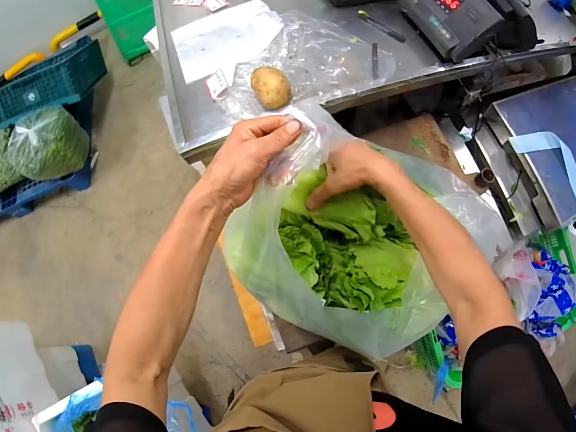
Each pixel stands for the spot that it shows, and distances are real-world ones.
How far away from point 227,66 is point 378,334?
63.5 cm

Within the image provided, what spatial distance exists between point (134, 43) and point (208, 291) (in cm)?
150.5

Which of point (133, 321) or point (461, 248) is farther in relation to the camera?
point (461, 248)

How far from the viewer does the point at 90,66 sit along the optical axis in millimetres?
1442

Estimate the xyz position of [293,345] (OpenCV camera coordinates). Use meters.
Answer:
(0.012, 0.301, 0.745)

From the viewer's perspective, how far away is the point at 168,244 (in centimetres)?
32.9

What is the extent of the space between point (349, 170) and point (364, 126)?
864mm

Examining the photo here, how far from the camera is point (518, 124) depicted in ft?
2.847

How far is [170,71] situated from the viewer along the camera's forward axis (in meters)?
0.721

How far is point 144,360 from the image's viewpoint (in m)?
0.305

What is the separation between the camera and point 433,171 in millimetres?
602

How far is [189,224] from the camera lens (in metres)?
0.334

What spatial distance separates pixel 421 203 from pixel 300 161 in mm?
153

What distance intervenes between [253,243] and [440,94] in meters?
0.865

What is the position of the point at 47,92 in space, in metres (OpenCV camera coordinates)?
(-1.176, -0.588, 1.251)

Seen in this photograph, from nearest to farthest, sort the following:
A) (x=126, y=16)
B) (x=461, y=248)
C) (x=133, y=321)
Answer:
(x=133, y=321) → (x=461, y=248) → (x=126, y=16)

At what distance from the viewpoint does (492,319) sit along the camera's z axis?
0.984 feet

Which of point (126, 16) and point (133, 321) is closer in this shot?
point (133, 321)

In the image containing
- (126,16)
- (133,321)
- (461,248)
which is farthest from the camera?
(126,16)

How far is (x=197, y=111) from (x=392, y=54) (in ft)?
1.538

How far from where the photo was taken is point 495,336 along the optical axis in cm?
27.1

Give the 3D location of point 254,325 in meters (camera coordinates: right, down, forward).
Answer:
(-0.142, 0.453, 1.345)
